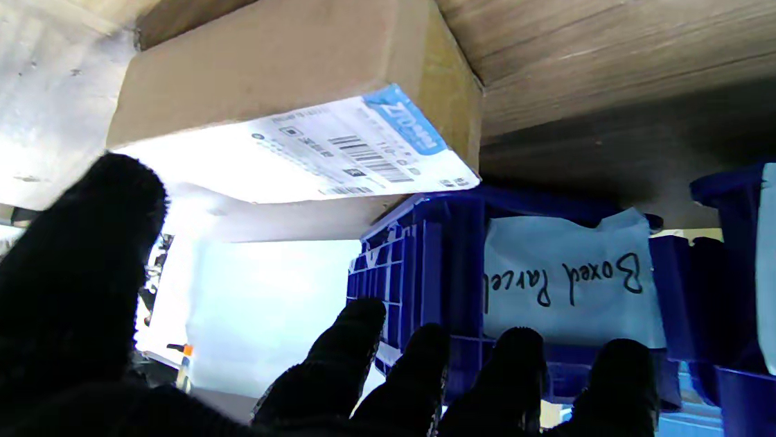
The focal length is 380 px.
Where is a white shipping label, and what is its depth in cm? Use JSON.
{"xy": [567, 279], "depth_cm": 27.0}
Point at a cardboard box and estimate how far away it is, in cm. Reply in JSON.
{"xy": [301, 105], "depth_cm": 10.0}
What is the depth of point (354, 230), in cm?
52.5
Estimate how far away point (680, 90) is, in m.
0.146
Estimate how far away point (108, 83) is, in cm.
18.7
